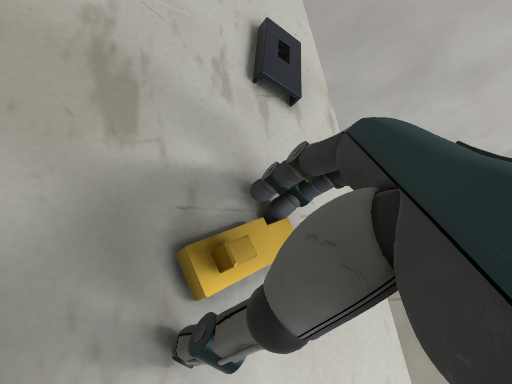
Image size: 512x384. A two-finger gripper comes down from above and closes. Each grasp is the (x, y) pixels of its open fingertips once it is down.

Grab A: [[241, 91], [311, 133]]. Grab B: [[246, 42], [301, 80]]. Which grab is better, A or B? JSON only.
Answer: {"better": "B", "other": "misses"}

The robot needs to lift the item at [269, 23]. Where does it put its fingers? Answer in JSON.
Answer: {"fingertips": [[244, 58], [302, 72]]}

